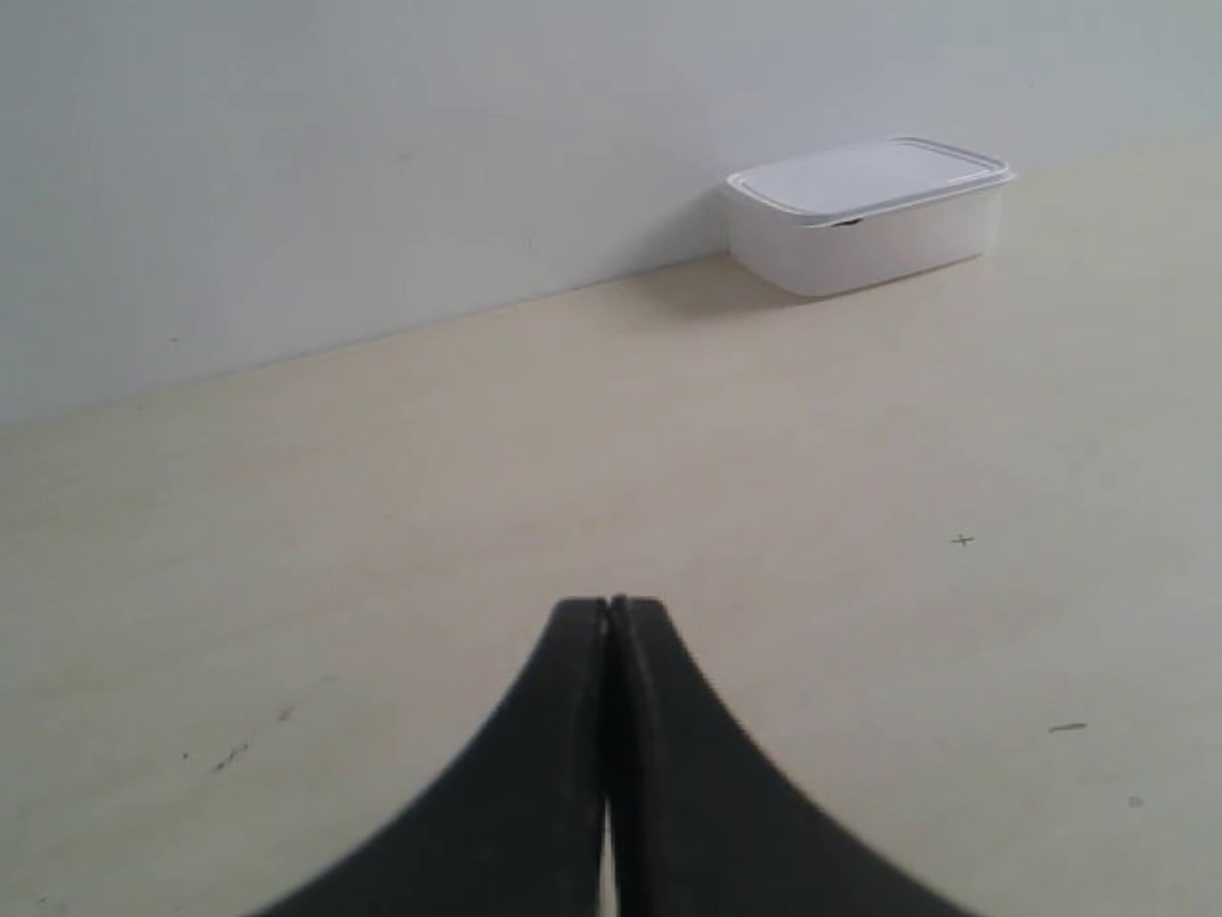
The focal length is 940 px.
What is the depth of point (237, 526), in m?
0.492
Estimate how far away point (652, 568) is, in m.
0.425
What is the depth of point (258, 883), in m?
0.308
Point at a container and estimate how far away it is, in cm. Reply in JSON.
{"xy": [863, 214], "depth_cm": 64.0}
